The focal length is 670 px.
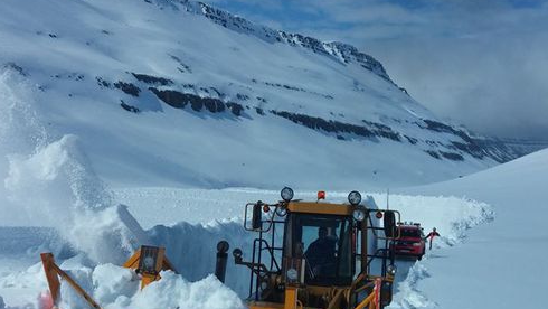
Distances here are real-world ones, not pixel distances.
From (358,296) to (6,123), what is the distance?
21.5 feet

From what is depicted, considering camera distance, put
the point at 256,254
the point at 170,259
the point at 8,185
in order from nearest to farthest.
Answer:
the point at 8,185, the point at 170,259, the point at 256,254

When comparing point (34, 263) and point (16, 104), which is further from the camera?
point (16, 104)

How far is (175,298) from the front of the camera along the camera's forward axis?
21.9ft

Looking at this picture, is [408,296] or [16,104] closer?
[408,296]

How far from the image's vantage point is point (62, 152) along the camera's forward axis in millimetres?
10749

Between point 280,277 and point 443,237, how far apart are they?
11325 mm

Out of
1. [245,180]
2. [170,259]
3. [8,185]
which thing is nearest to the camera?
[8,185]

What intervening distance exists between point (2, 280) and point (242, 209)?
2086 cm

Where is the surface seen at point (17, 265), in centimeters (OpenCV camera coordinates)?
(-367, 159, 928)

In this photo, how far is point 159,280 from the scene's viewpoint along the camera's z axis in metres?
6.93

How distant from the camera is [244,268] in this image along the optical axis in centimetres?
1444

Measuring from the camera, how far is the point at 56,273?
6.92 meters

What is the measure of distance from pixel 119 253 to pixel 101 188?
1347 millimetres

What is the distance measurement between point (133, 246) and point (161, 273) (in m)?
3.55

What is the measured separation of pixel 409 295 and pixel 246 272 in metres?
5.95

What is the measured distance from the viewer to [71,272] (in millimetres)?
7611

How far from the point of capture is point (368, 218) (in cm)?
882

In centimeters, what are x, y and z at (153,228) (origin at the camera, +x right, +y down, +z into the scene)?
(-231, 143, 1267)

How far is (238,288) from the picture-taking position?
13171mm

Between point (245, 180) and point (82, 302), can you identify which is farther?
point (245, 180)

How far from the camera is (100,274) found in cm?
770

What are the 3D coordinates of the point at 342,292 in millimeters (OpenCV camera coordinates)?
(828, 1667, 8054)
